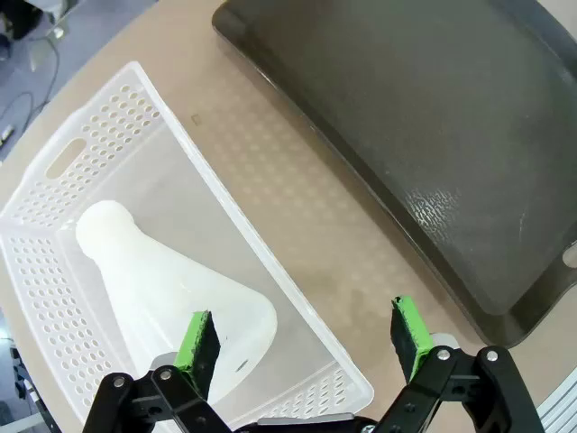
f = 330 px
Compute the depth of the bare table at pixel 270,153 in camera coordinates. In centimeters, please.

26.5

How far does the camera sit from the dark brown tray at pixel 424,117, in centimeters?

24.3

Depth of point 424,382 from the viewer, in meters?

0.082

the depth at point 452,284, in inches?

8.4

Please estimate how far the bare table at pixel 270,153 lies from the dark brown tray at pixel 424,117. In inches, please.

5.1

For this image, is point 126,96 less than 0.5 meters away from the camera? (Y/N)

Y

